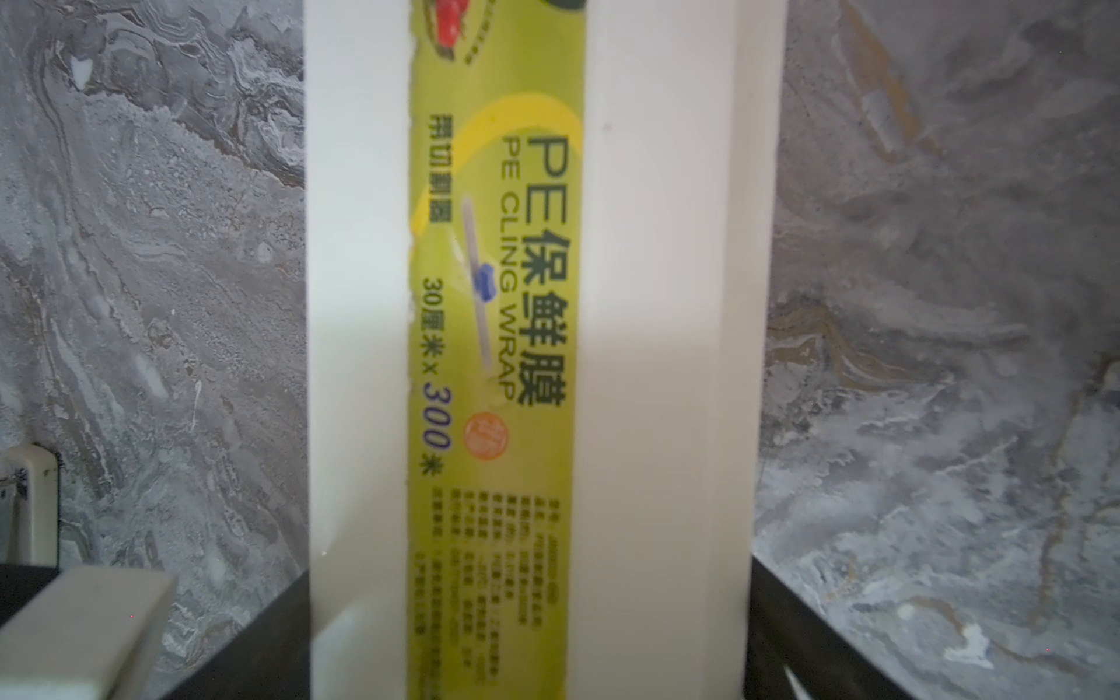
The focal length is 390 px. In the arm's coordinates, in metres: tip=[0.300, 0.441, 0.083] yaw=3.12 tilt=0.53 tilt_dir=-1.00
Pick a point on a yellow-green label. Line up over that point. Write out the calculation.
Yellow-green label: at (496, 173)
Spot straight below the gripper: (540, 568)
Gap right in the picture ≈ 0.002 m
Gap up in the picture ≈ 0.076 m
Picture right, in the arm's axes = (cos(yaw), sin(yaw)) = (cos(3.12), sin(3.12)) = (-1.000, 0.022)
Picture up, in the arm's axes = (-sin(yaw), cos(yaw)) = (-0.022, -1.000)
Move = gap right × picture right + gap up × picture up = 0.002 × (-1.000, 0.022) + 0.076 × (-0.022, -1.000) = (-0.004, -0.076) m
New position = tip + move = (0.300, 0.441) + (-0.004, -0.076) = (0.296, 0.365) m
Length of the move = √((-0.004)² + (-0.076)²) = 0.076 m
Lined up before moving (within 0.02 m)? 0.076 ≥ 0.02, so no
